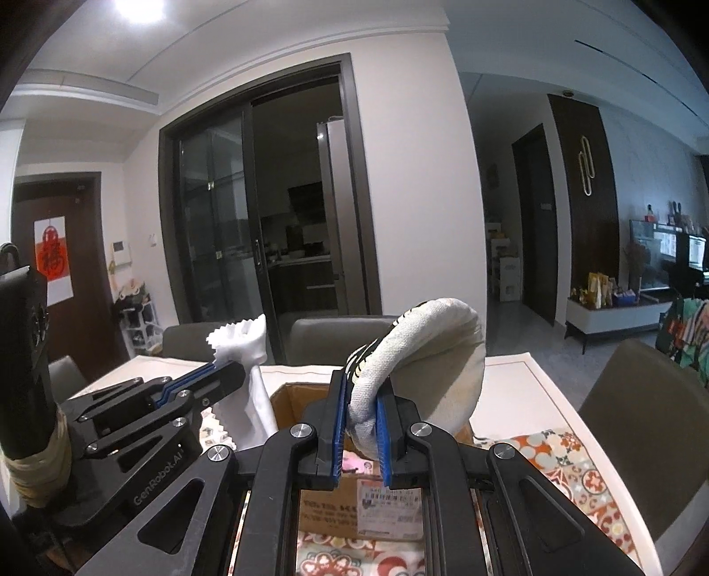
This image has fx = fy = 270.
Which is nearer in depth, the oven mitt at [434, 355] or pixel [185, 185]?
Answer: oven mitt at [434, 355]
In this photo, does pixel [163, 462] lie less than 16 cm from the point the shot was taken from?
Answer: Yes
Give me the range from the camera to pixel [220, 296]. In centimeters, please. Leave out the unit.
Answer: 181.4
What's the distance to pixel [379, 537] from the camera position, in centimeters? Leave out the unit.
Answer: 23.0
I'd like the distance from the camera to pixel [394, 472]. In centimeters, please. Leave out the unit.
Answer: 6.5
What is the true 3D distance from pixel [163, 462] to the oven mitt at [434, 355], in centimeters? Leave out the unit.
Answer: 13.6
